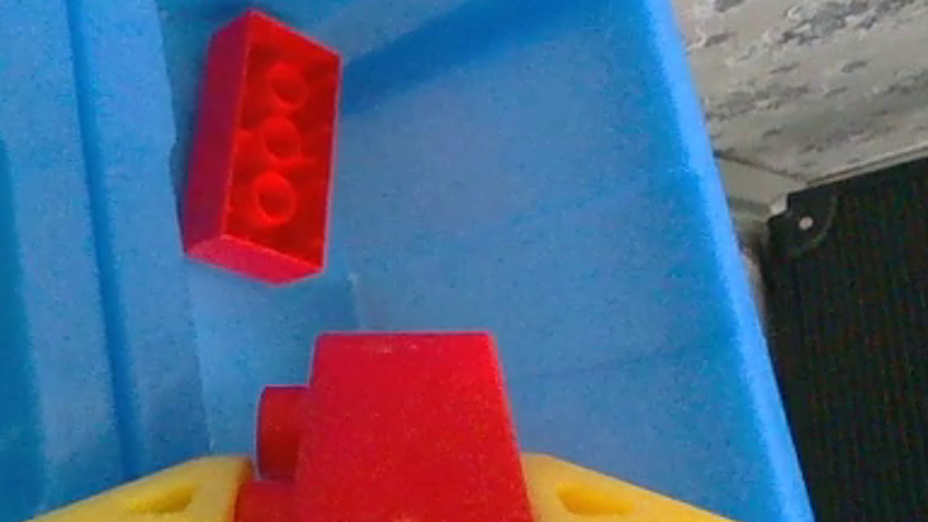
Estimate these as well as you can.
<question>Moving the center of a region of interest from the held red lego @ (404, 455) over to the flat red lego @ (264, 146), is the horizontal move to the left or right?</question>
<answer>Left.</answer>
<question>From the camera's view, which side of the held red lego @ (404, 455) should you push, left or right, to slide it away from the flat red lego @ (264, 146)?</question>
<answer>Left.</answer>
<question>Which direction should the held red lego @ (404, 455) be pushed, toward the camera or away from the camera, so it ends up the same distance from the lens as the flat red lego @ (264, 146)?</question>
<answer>Away from the camera.</answer>
